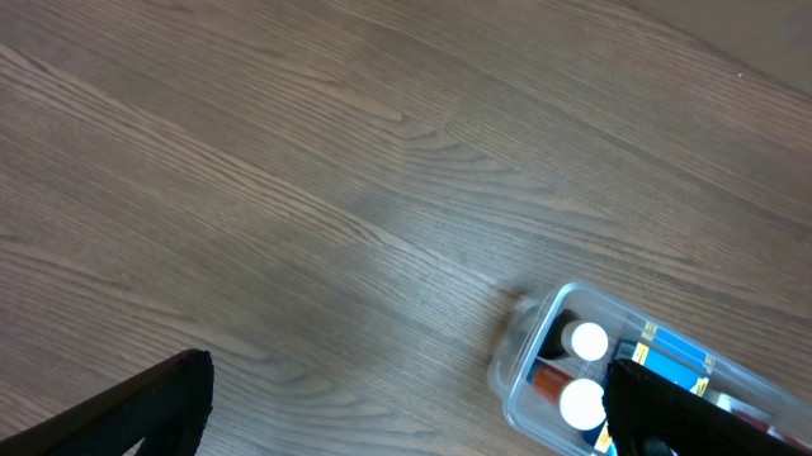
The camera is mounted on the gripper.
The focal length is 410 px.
> How much do the fingers need to go left or right to get in line with the white cap at <579, 400> (inches)?
right by 4.8 in
> Along the gripper's pointing direction, how far is the fingertip plane from the white cap at <579, 400> (inches)?
5.3 in
> How far away from the fingertips is the container at <700, 360> (inches)?
15.1 in
> Using the camera on my hand, how far up or down is the white cap at <579, 400> from where I point (inches)?
down by 6.5 in
